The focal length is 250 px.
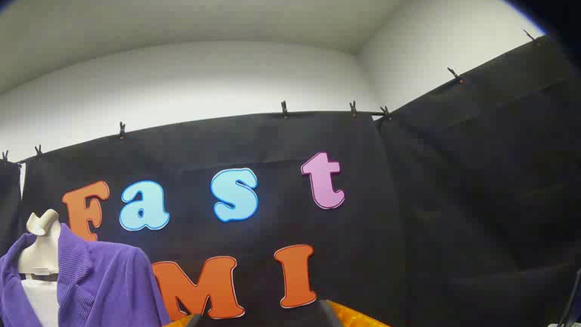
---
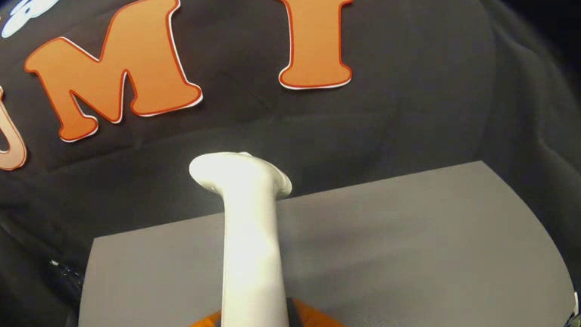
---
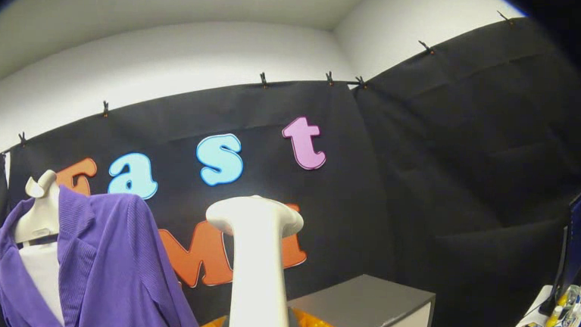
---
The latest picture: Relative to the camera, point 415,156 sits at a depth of 1186mm.
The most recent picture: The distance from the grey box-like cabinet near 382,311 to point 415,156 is 947mm.
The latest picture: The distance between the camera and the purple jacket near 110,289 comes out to 267mm.
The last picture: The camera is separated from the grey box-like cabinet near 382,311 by 469mm.
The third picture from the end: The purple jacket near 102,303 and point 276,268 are 800mm apart.
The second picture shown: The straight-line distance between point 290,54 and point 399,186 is 385mm.
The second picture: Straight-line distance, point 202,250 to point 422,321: 173mm.
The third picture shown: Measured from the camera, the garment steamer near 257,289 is 106mm away.
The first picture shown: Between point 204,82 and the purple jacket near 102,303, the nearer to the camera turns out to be the purple jacket near 102,303.
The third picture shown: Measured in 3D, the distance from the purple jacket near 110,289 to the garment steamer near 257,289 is 348mm.
